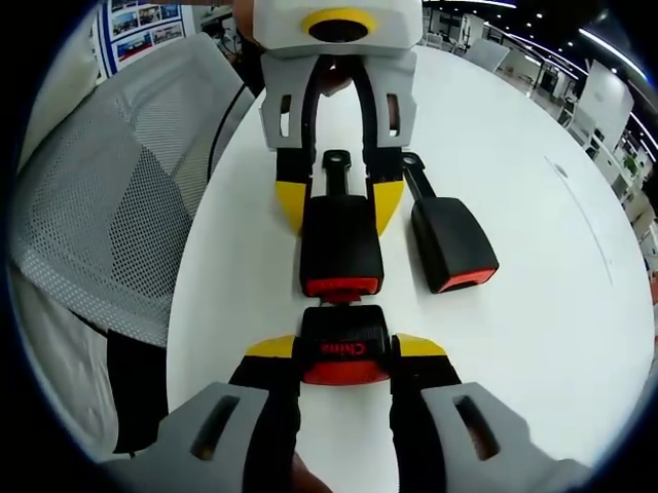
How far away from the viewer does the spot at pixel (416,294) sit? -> 5.8 inches
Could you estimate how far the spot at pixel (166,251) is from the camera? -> 6.5 inches
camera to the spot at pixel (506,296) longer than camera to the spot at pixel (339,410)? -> yes
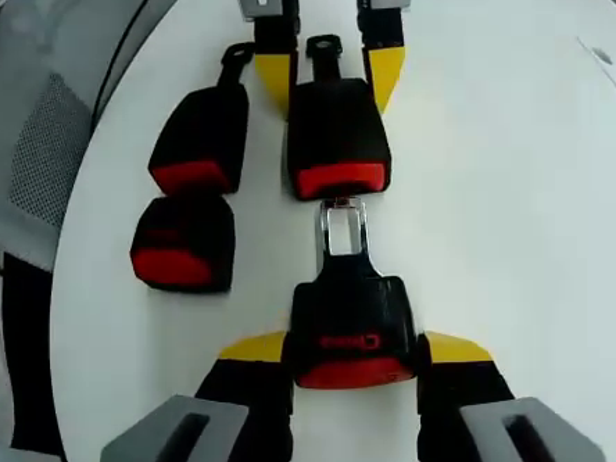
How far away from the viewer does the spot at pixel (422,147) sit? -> 6.7 inches
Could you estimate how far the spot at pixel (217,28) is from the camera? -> 10.3 inches
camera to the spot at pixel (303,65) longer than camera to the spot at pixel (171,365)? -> yes
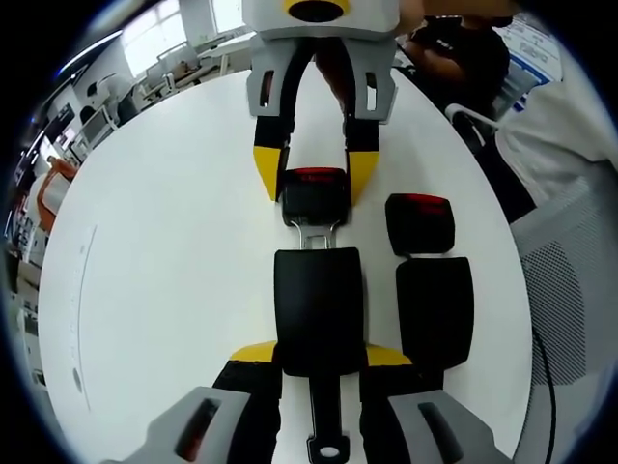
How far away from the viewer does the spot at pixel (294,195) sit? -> 5.7 inches
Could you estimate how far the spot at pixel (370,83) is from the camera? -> 3.9 inches
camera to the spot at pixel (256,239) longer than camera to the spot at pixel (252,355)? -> yes
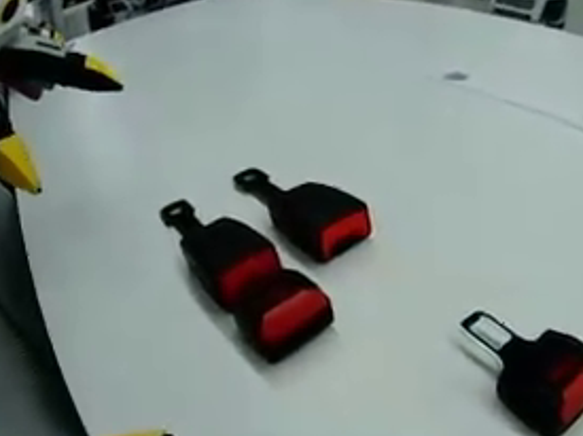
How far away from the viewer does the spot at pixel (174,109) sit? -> 27.2 inches
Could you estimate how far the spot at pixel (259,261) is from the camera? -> 11.9 inches
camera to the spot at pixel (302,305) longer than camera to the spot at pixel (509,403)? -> yes
